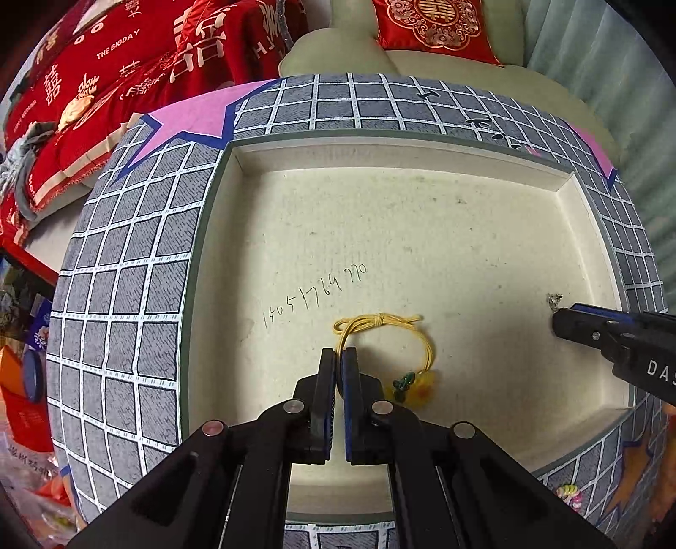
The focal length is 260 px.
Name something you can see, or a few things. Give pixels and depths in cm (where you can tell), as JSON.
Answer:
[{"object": "chain", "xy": [554, 301]}, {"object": "grey grid-pattern cloth", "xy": [126, 295], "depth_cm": 14.8}, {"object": "red cushion", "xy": [435, 25]}, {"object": "yellow cord bracelet", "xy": [387, 338]}, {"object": "shallow cream tray", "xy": [422, 236], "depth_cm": 15.7}]

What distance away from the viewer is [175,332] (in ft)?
0.458

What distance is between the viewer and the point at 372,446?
0.062 metres

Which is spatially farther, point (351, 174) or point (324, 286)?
point (351, 174)

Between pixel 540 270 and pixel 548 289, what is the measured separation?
0.62 inches

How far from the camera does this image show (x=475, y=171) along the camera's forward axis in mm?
173

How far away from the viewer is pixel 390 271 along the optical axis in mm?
149

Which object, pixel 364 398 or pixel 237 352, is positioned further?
pixel 237 352

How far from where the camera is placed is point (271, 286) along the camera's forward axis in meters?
0.146

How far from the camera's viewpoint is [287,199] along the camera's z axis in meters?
0.166

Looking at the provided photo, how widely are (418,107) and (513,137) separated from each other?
0.112 metres

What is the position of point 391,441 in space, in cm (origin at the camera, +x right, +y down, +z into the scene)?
(1.3, 4.1, 6.1)

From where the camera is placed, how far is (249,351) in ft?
0.441

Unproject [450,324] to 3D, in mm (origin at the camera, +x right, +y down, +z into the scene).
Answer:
(62, 20, 138)

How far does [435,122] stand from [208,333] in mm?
256

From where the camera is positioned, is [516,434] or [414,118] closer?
[516,434]

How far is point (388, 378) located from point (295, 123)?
0.218 m

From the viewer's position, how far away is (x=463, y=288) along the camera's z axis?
5.72 inches
